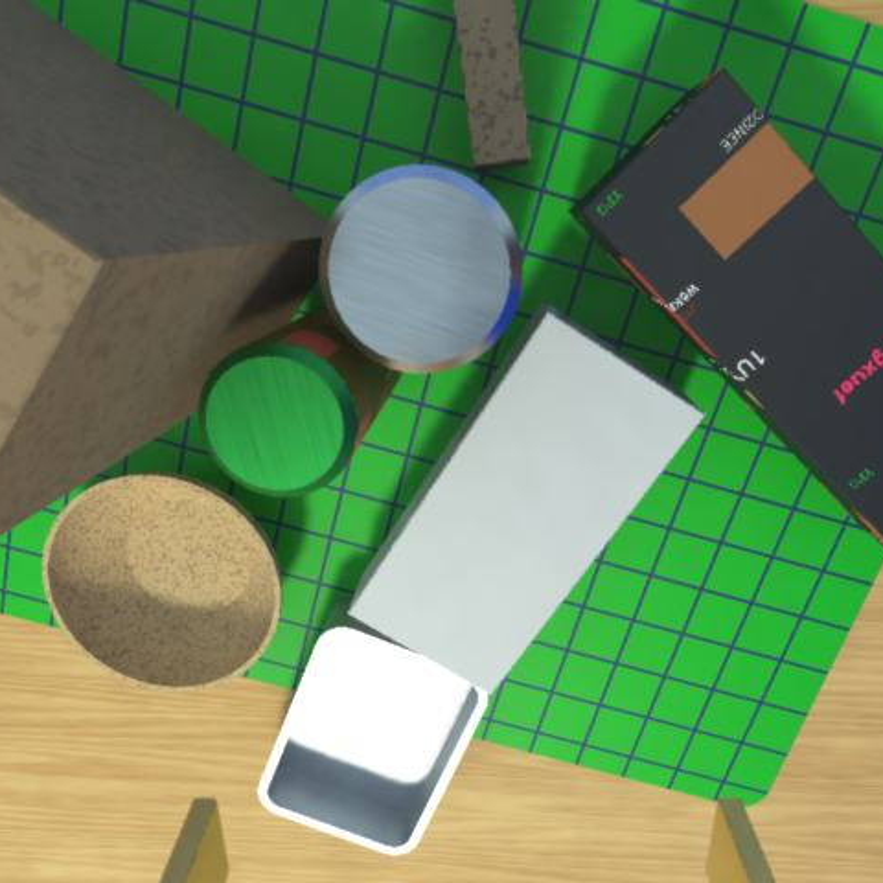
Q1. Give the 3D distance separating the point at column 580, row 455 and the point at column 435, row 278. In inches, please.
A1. About 5 in

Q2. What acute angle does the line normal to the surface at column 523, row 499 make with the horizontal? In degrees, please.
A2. About 90 deg

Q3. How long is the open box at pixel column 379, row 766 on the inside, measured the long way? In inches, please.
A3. About 5 in

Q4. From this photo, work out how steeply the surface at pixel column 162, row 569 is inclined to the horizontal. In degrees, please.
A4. About 0 deg

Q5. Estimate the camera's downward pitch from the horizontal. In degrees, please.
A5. About 72 deg

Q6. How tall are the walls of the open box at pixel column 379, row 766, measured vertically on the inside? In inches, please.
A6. About 1 in

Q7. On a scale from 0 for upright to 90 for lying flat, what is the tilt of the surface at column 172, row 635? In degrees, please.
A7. About 44 deg

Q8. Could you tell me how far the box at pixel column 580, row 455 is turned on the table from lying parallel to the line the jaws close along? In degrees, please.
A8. About 58 deg

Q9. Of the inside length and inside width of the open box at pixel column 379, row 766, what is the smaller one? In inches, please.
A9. About 3 in

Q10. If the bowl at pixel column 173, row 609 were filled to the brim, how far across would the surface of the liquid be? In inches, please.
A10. About 5 in

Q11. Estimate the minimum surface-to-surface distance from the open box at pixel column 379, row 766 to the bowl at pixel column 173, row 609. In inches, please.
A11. About 1 in

